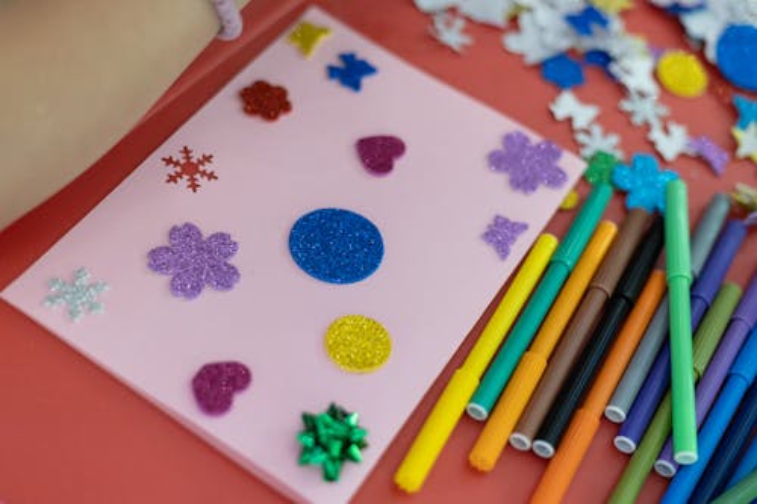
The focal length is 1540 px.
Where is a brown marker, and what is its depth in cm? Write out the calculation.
Location: (580, 327)
Opposite edges: (517, 445), (641, 209)
Size in pixels = sqrt((641 - 517)^2 + (445 - 209)^2) = 267 px
Actual size ≈ 12.3 cm
Depth = focal length * actual size / size in pixels = 1540 * 12.3 / 267 = 70.9 cm
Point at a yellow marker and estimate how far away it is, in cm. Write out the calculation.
Location: (473, 370)
Opposite edges: (400, 488), (551, 236)
Size in pixels = sqrt((551 - 400)^2 + (488 - 236)^2) = 294 px
Actual size ≈ 13.1 cm
Depth = focal length * actual size / size in pixels = 1540 * 13.1 / 294 = 68.6 cm
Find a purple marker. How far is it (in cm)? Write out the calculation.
Location: (662, 360)
Opposite edges: (623, 451), (741, 221)
Size in pixels = sqrt((741 - 623)^2 + (451 - 221)^2) = 259 px
Actual size ≈ 12.2 cm
Depth = focal length * actual size / size in pixels = 1540 * 12.2 / 259 = 72.5 cm
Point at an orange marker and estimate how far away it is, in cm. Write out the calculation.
Location: (538, 354)
Opposite edges: (477, 466), (610, 224)
Size in pixels = sqrt((610 - 477)^2 + (466 - 224)^2) = 276 px
Actual size ≈ 12.5 cm
Depth = focal length * actual size / size in pixels = 1540 * 12.5 / 276 = 69.7 cm
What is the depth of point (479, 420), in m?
0.687
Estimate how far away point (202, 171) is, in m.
0.725
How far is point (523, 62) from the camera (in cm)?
82.2
